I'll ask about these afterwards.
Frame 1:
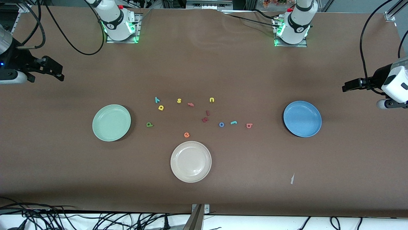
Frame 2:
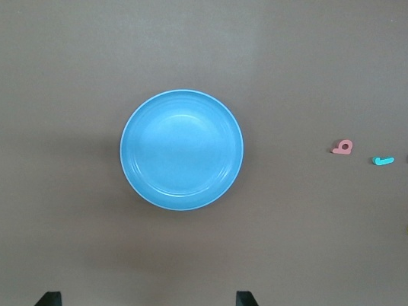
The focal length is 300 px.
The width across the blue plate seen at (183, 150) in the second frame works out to 198 mm.
